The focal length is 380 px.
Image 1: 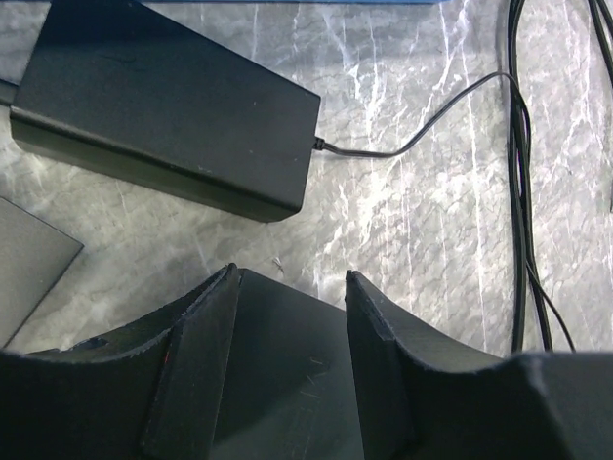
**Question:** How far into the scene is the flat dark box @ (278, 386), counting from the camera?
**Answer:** The flat dark box @ (278, 386) sits about 6.4 inches away.

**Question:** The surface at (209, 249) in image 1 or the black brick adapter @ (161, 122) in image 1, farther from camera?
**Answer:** The surface at (209, 249) in image 1 is deeper.

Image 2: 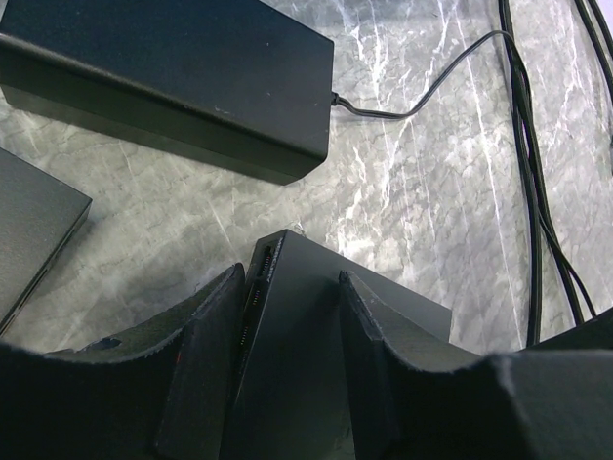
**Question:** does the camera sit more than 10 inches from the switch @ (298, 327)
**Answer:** Nope.

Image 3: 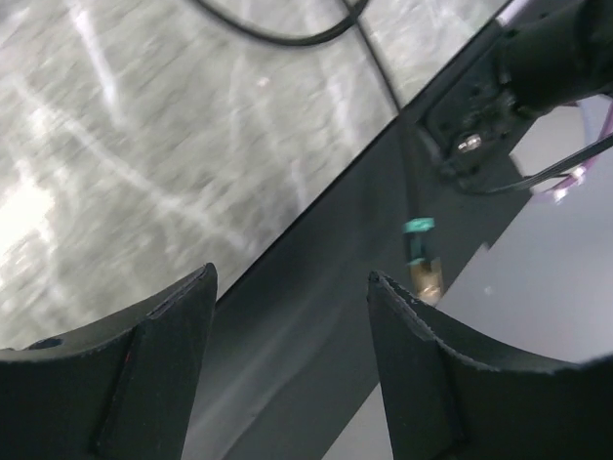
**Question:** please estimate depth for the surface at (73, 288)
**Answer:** Roughly 7.5 inches from the viewpoint.

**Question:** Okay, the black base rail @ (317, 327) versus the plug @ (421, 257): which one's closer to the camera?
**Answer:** The plug.

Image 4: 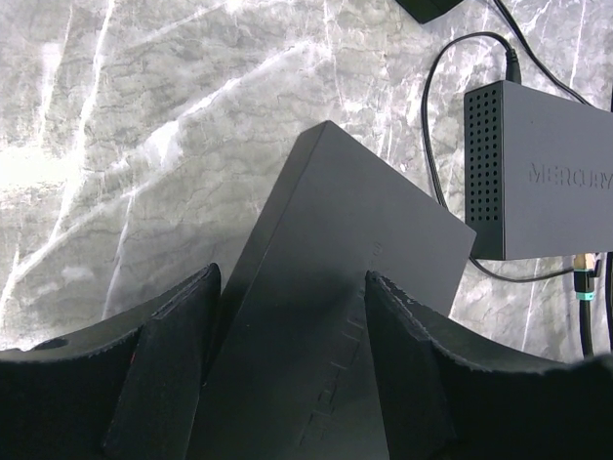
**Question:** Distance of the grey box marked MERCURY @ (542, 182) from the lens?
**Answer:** It's 8.9 inches away.

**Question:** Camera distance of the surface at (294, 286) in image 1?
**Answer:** 7.8 inches.

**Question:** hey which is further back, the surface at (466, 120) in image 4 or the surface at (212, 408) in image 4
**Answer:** The surface at (466, 120) in image 4 is further.

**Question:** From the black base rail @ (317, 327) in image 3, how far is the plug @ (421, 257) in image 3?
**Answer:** Around 3.2 inches.

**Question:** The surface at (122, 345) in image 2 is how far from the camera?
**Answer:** That's 2.9 inches.

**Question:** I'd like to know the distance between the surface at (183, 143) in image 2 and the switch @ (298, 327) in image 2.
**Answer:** My estimate is 3.2 inches.

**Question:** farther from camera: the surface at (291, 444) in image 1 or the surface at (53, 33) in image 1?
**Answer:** The surface at (291, 444) in image 1 is deeper.

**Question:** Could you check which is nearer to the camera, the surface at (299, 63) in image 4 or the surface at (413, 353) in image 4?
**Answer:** I'd say the surface at (413, 353) in image 4.

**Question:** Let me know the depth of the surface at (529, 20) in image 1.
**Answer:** It's 14.5 inches away.

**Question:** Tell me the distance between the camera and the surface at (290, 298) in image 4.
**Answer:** Its depth is about 5.5 inches.

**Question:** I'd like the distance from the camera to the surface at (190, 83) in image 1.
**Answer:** Close to 5.6 inches.

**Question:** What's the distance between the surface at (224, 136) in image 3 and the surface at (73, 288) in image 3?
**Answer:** approx 4.4 inches

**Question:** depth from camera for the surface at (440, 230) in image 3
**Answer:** 10.8 inches from the camera.

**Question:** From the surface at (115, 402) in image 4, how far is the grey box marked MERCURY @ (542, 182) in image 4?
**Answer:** My estimate is 9.5 inches.

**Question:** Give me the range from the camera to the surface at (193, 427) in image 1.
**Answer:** The surface at (193, 427) in image 1 sits about 3.7 inches away.

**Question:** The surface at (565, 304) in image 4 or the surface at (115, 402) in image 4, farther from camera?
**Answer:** The surface at (565, 304) in image 4.

